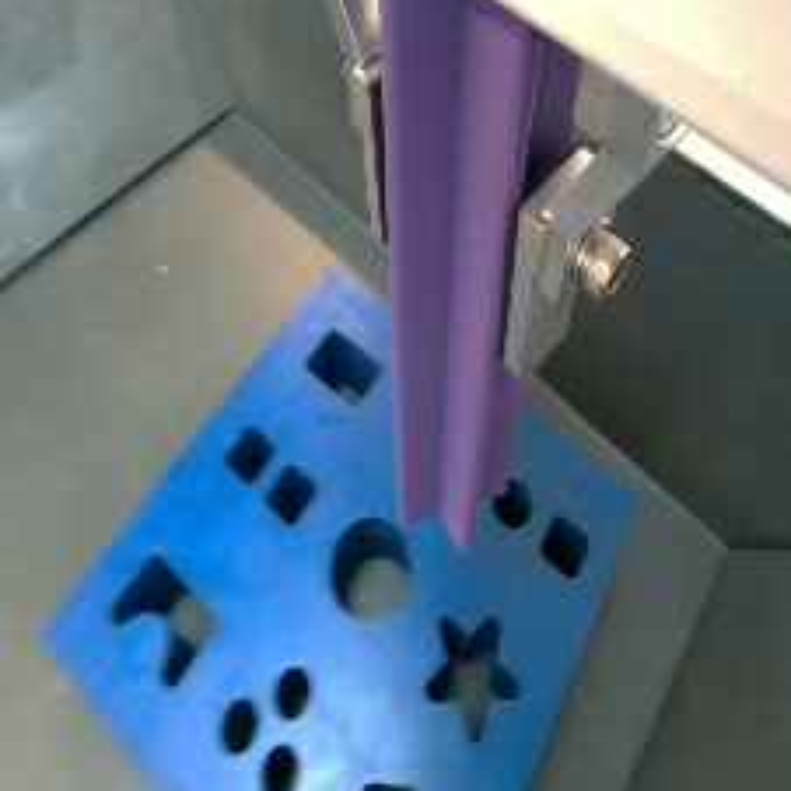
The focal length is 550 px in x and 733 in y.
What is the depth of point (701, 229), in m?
0.28
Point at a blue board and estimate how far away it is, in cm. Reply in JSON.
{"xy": [264, 642], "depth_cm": 27.3}
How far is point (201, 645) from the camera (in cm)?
31.7
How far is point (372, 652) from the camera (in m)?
0.27
